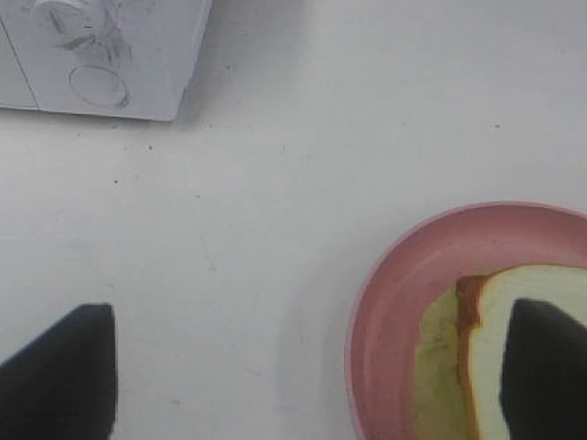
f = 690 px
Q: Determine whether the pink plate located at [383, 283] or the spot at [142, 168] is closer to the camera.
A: the pink plate located at [383, 283]
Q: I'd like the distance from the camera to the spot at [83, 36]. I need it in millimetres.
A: 383 mm
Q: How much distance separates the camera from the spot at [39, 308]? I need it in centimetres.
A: 40.6 cm
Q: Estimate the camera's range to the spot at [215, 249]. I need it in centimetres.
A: 42.8 cm
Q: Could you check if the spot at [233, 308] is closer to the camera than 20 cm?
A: no
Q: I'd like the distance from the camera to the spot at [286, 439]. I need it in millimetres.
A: 366 mm
